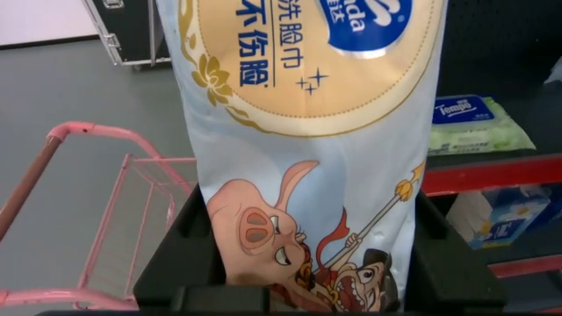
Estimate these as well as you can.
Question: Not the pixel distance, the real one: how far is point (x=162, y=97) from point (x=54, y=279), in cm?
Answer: 141.6 centimeters

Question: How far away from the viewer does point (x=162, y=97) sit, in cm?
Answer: 229.5 centimeters

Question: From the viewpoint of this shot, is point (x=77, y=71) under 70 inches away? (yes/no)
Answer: no

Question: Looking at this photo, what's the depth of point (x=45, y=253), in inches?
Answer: 57.6 inches

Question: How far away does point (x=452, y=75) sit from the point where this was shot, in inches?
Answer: 24.2 inches

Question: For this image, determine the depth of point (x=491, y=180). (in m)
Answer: 0.437 meters

